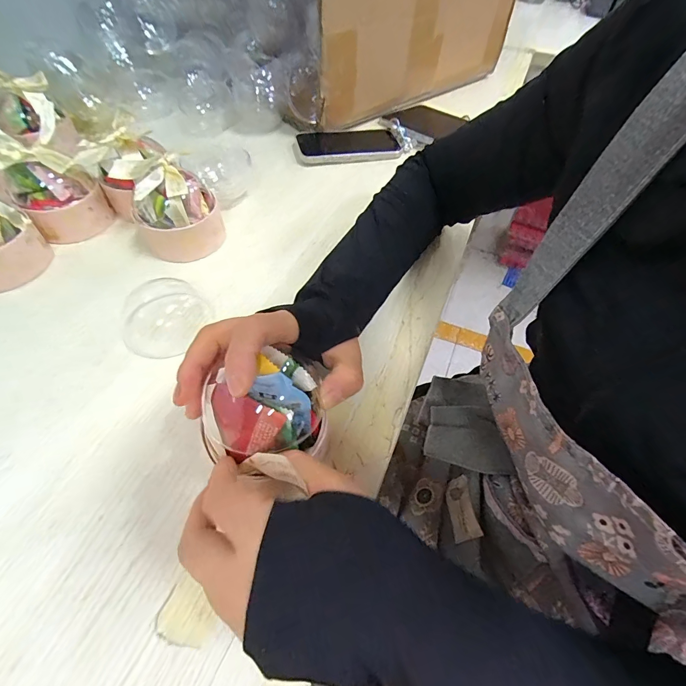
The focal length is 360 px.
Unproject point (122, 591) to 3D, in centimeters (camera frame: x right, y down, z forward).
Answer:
(-13.3, 14.9, 21.7)

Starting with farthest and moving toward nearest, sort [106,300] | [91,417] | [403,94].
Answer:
[403,94]
[106,300]
[91,417]

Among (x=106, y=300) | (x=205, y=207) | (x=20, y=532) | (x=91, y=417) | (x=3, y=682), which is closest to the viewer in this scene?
(x=3, y=682)

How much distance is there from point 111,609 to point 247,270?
0.288 meters

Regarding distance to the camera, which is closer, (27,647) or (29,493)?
(27,647)

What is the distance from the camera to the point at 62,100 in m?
0.517

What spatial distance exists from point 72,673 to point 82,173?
419 mm

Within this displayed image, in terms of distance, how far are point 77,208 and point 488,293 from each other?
4.310 ft

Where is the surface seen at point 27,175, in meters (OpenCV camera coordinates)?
(-0.316, -0.168, 0.362)

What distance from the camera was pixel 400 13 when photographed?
1.645ft

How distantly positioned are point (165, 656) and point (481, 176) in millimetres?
427

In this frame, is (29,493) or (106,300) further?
(106,300)

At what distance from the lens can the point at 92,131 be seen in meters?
0.546

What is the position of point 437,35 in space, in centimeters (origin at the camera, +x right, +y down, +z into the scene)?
(14.9, -48.6, 57.0)

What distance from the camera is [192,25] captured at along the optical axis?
603 millimetres

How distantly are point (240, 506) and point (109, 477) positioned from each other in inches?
5.84

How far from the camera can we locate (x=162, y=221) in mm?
351

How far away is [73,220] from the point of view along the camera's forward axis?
1.270 ft

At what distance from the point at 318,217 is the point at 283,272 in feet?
0.337

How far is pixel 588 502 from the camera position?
8.03 inches

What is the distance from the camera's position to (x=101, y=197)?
0.398m

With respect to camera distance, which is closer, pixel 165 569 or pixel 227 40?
pixel 165 569

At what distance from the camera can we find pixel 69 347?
31.6 centimetres
